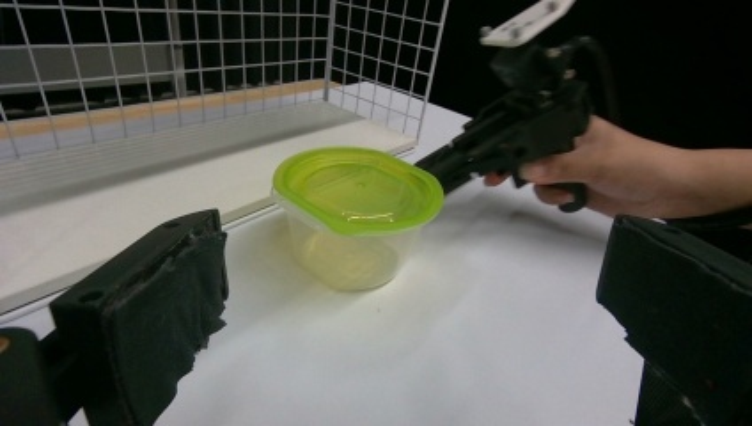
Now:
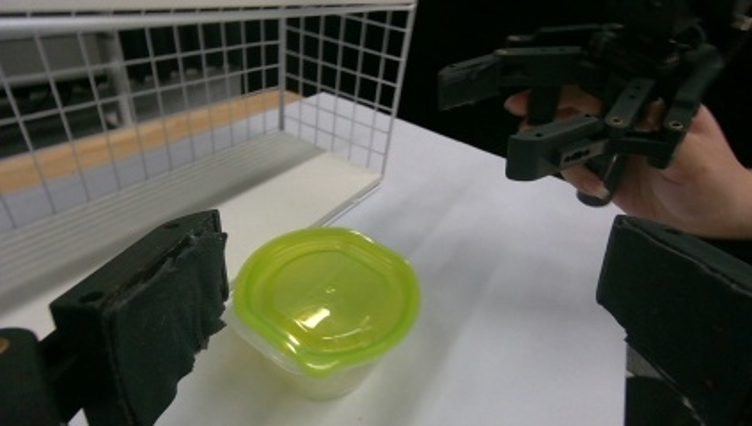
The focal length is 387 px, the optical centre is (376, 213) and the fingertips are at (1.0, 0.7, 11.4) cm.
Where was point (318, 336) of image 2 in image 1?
[347, 214]
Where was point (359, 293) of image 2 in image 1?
[386, 195]
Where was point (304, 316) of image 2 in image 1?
[336, 202]
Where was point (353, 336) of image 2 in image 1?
[379, 218]
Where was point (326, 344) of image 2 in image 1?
[354, 219]
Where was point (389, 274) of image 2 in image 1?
[414, 184]
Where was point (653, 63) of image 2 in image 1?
out of view
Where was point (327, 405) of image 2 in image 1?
[349, 296]
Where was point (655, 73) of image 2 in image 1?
out of view
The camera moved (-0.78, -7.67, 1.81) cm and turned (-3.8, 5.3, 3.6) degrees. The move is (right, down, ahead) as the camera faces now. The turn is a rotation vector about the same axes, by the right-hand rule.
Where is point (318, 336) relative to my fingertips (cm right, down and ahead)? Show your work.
Same point in image 1: (347, 214)
Lens distortion: small
Corrected for the turn = (347, 214) rotated by (3.8, -5.3, -3.6) degrees = (310, 191)
Shift in y = 191 − 336 = -145 px
Pixels from centre = 191 − 213 = -22 px
Depth = (focal length × move down − pixels from centre × move ahead) ÷ shift = (387 × (-7.67) − (-22) × 1.81) ÷ (-145) = (-2968.29 − (-39.82)) ÷ (-145) = -2928.47 ÷ (-145) = 20.2 cm
Right of the camera = (x − centre x) × depth ÷ focal length = (318 − 376) × 20.2 ÷ 387 = -3.0 cm
Down from the camera = (y − centre y) × depth ÷ focal length = (336 − 213) × 20.2 ÷ 387 = 6.4 cm
Offset = (right, down, depth) − fingertips = (-3.0, 6.4, 20.2) − (1.0, 0.7, 11.4) = (-4.0, 5.7, 8.8) cm
Is that point where the fingertips would close? no
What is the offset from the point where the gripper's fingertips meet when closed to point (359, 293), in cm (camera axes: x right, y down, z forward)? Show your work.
Same point in image 1: (386, 195)
Lens distortion: small
Corrected for the turn = (386, 195) rotated by (3.8, -5.3, -3.6) degrees = (348, 170)
Shift in y = 170 − 293 = -123 px
Pixels from centre = 170 − 213 = -43 px
Depth = (focal length × move down − pixels from centre × move ahead) ÷ shift = (387 × (-7.67) − (-43) × 1.81) ÷ (-123) = (-2968.29 − (-77.83)) ÷ (-123) = -2890.46 ÷ (-123) = 23.5 cm
Right of the camera = (x − centre x) × depth ÷ focal length = (359 − 376) × 23.5 ÷ 387 = -1.0 cm
Down from the camera = (y − centre y) × depth ÷ focal length = (293 − 213) × 23.5 ÷ 387 = 4.9 cm
Offset = (right, down, depth) − fingertips = (-1.0, 4.9, 23.5) − (1.0, 0.7, 11.4) = (-2.0, 4.2, 12.1) cm
Is that point where the fingertips would close? no
